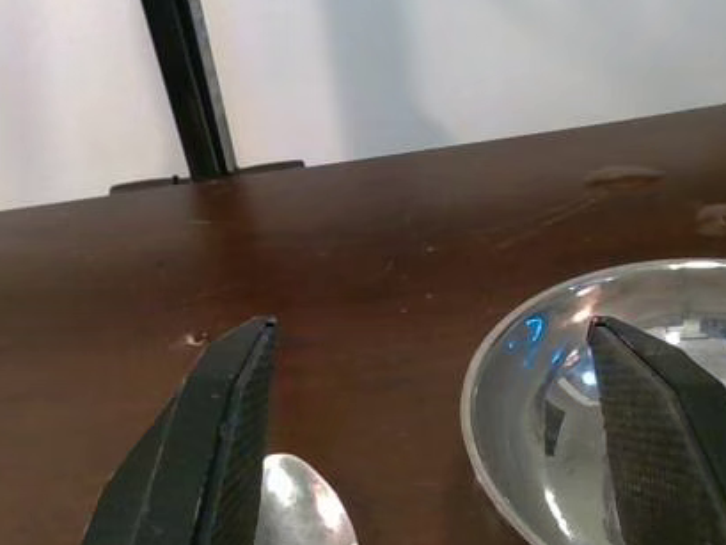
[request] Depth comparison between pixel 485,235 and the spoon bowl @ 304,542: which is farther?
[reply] I think pixel 485,235.
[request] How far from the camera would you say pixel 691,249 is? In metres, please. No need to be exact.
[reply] I'd estimate 0.42 m.
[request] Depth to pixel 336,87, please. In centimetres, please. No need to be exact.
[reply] 94 cm, roughly.
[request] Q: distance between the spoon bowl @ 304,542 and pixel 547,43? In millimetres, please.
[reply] Somewhere around 797 mm.
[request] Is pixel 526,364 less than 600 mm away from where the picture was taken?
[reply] Yep
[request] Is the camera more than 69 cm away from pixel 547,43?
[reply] Yep
